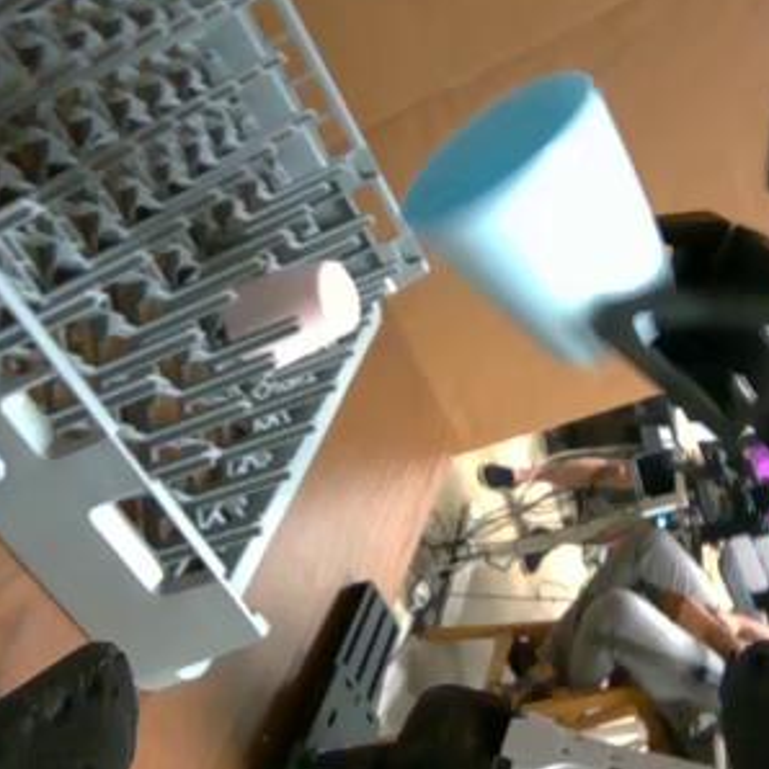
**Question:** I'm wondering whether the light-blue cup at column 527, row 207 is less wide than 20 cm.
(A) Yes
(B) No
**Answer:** (A)

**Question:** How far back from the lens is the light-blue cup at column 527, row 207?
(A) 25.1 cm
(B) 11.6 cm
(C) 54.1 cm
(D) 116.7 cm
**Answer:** (A)

